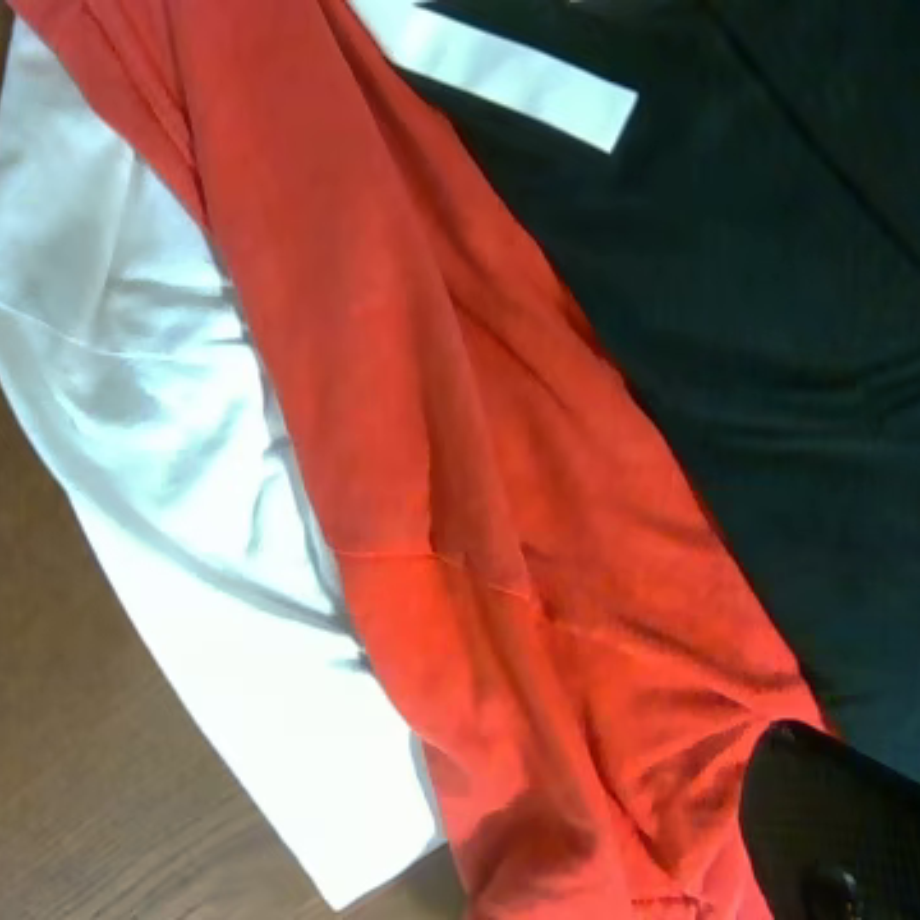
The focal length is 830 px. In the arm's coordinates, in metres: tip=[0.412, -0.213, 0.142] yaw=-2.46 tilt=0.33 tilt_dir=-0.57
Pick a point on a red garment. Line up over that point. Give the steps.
Red garment: at (583, 663)
Spot straight below the gripper: (410, 531)
Offset right in the picture ≈ 0.048 m
Offset up in the picture ≈ -0.036 m
Picture right, in the arm's axes = (cos(yaw), sin(yaw)) = (cos(-2.46), sin(-2.46)) = (-0.777, -0.630)
Picture up, in the arm's axes = (-sin(yaw), cos(yaw)) = (0.630, -0.777)
Move = offset right × picture right + offset up × picture up = 0.048 × (-0.777, -0.630) + (-0.036) × (0.630, -0.777) = (-0.060, -0.002) m
Goal = tip + move = (0.412, -0.213) + (-0.060, -0.002) = (0.352, -0.215) m
Distance to move = √((-0.060)² + (-0.002)²) = 0.060 m
Lined up before the move (within 0.02 m)? 0.060 ≥ 0.02, so no
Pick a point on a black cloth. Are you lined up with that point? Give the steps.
Black cloth: at (862, 246)
Spot straight below the gripper: (410, 531)
Offset right in the picture ≈ 0.108 m
Offset up in the picture ≈ 0.075 m
Picture right, in the arm's axes = (cos(yaw), sin(yaw)) = (cos(-2.46), sin(-2.46)) = (-0.777, -0.630)
Picture up, in the arm's axes = (-sin(yaw), cos(yaw)) = (0.630, -0.777)
Move = offset right × picture right + offset up × picture up = 0.108 × (-0.777, -0.630) + 0.075 × (0.630, -0.777) = (-0.037, -0.126) m
Goal = tip + move = (0.412, -0.213) + (-0.037, -0.126) = (0.375, -0.339) m
Distance to move = √((-0.037)² + (-0.126)²) = 0.131 m
Lined up (within 0.02 m)? 0.131 ≥ 0.02, so no
